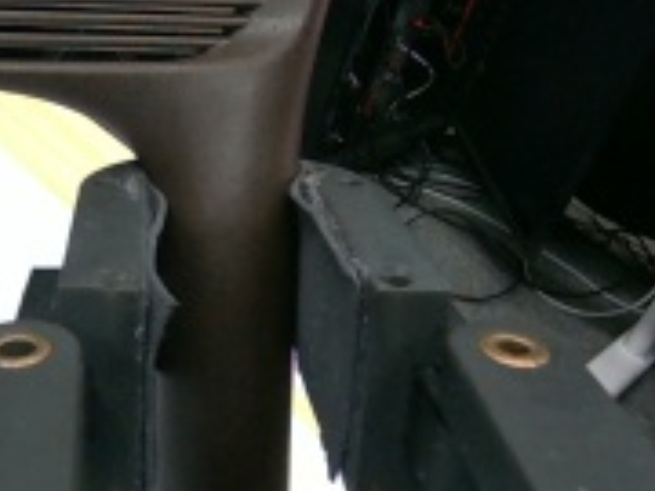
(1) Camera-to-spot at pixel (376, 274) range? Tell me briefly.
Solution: About 7.8 centimetres.
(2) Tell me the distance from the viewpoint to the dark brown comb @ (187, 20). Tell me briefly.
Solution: About 9.1 centimetres from the camera.
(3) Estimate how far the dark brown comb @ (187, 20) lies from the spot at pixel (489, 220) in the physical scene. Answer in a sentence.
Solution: They're about 184.1 centimetres apart.
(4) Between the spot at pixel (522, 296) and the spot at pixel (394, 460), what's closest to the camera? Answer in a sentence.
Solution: The spot at pixel (394, 460) is nearer the lens.
